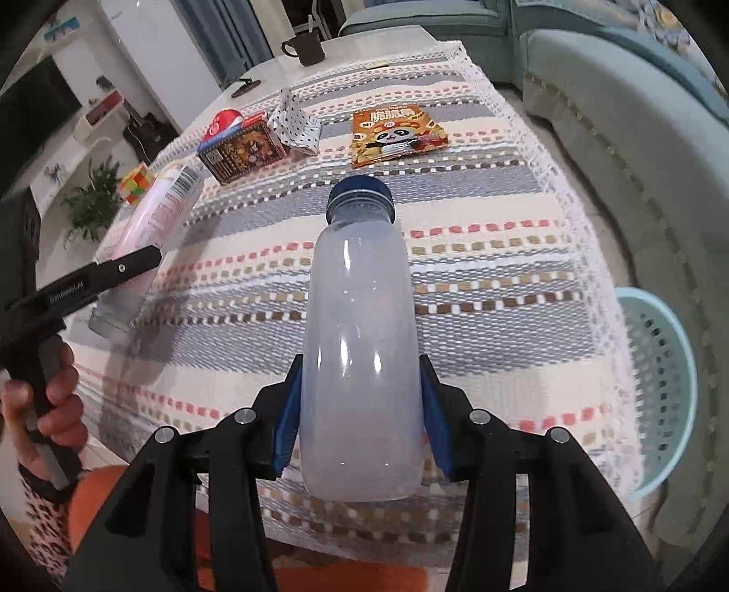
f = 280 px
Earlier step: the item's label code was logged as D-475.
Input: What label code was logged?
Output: It was D-475.
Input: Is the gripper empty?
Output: No, it is holding something between its jaws.
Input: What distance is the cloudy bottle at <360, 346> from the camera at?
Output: Depth: 9.3 cm.
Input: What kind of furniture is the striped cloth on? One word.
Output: Table
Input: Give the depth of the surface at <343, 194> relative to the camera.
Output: 14.4 cm.
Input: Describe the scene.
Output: A gripper holds a whitish translucent bottle with a dark cap above a table covered by a striped woven cloth. Another bottle is in a second gripper at the left, and snack packaging and a dark mug are further back. A pale green sofa runs along the right side, with a light blue basket near it.
